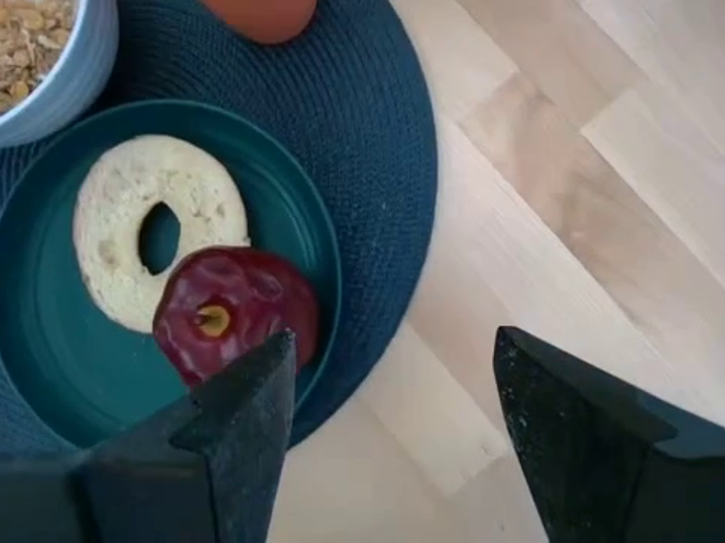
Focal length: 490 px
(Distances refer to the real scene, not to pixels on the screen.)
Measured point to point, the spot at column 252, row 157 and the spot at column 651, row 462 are 24.4 cm apart.
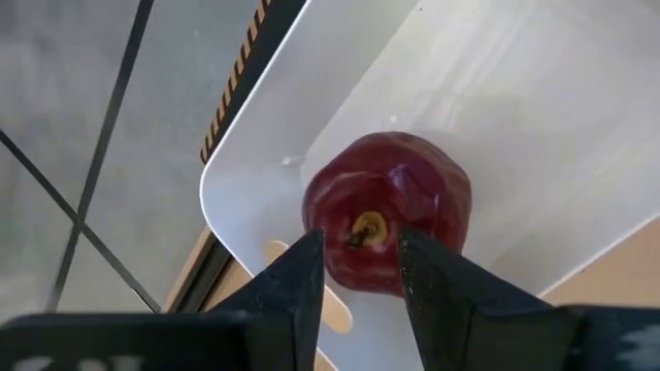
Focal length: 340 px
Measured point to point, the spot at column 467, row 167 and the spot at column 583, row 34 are 7.7 cm apart.
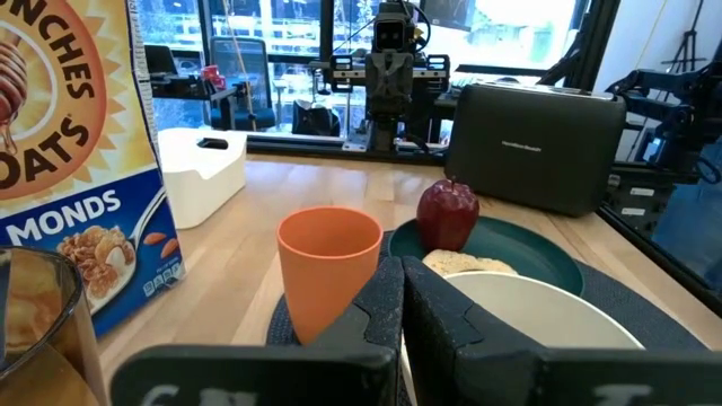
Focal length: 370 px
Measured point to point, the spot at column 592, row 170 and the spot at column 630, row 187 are 32.2 cm apart.
